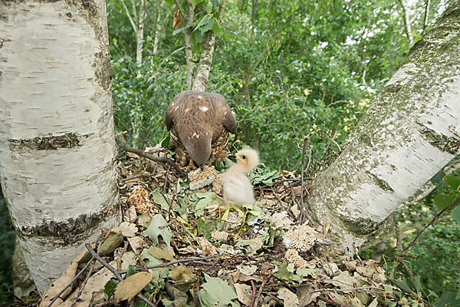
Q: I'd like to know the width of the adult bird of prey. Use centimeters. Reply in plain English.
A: Close to 27.4 cm.
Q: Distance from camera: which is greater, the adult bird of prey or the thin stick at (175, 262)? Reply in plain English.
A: My answer is the adult bird of prey.
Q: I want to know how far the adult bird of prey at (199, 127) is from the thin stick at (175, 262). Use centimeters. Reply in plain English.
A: That's roughly 60.5 cm.
